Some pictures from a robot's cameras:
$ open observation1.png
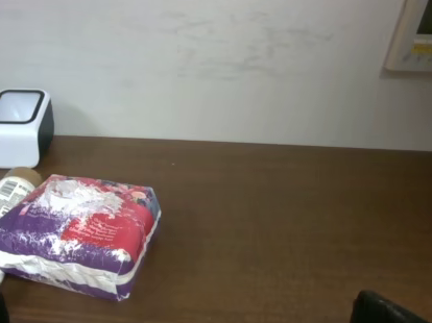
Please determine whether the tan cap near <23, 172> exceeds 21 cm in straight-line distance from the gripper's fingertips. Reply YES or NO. YES
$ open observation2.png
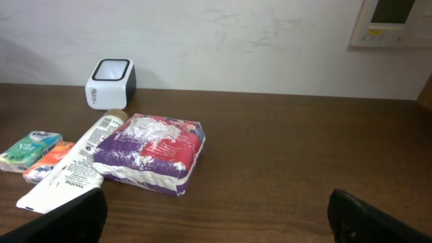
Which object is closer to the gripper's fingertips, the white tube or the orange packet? the white tube
